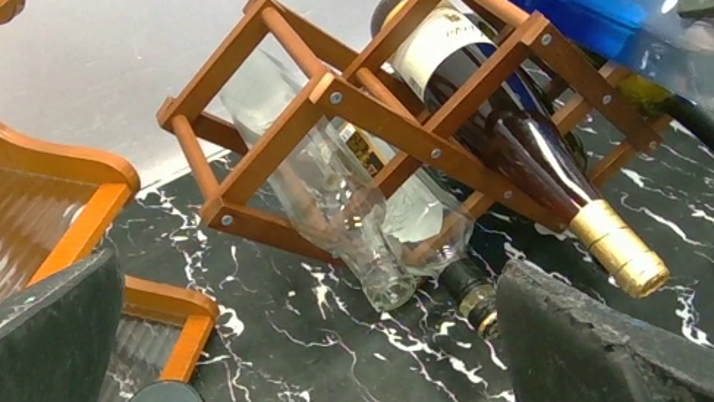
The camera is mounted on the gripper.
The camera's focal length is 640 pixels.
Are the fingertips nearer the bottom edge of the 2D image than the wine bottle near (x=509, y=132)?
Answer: yes
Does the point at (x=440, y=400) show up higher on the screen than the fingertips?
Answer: no
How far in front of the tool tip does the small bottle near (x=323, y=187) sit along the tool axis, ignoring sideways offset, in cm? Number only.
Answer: 18.7
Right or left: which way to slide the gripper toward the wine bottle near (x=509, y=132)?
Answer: right
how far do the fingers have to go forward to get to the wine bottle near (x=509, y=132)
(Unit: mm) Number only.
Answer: 250
